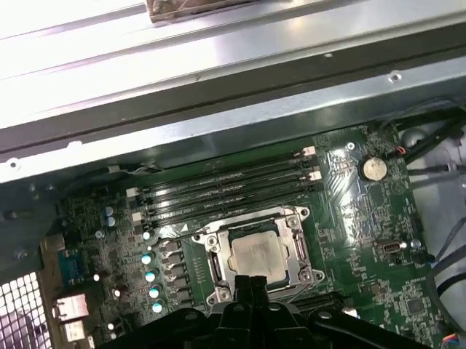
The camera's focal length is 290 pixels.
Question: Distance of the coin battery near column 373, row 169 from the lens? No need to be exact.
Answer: Somewhere near 24 cm.

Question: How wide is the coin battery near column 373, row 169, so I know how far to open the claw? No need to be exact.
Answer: Looks like 2 cm.

